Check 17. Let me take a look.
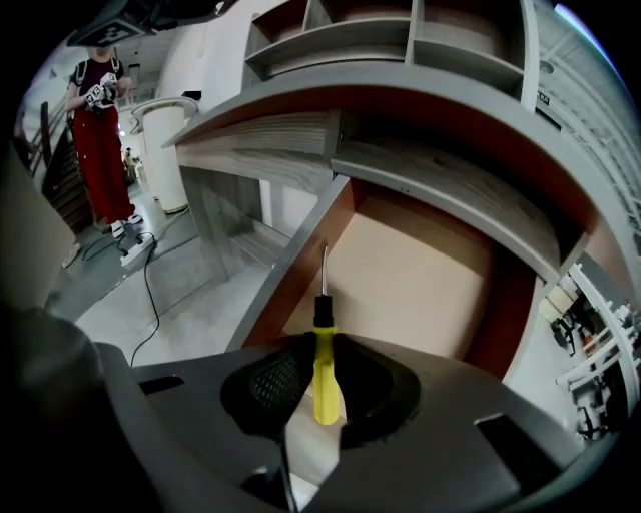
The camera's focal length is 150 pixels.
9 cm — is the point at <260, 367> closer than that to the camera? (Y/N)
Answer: Y.
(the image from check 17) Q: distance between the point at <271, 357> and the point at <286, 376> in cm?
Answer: About 2.1 cm.
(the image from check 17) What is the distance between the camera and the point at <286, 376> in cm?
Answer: About 7.4 cm.
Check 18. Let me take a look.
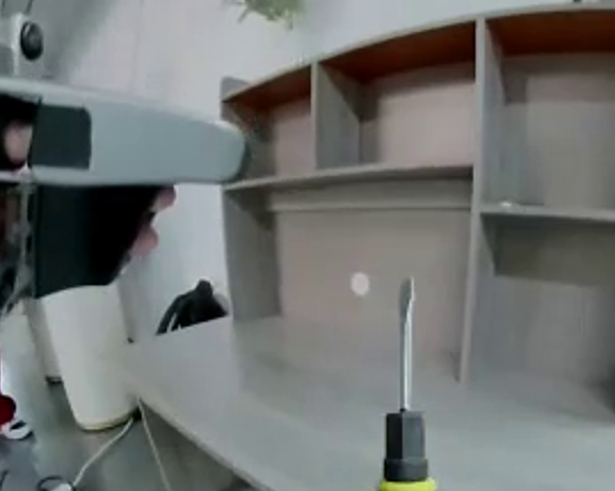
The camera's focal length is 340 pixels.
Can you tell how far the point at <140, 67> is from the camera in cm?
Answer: About 180.4 cm.
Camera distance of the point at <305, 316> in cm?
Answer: About 99.0 cm.
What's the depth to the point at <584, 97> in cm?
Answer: About 46.6 cm.
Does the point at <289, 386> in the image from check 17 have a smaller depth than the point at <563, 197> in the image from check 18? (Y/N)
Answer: Y.
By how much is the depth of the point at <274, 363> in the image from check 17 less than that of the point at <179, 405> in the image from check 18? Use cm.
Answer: 47.1 cm.
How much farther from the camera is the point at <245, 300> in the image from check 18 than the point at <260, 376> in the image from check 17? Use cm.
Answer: 97.2 cm.
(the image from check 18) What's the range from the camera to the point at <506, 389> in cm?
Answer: About 46.9 cm.
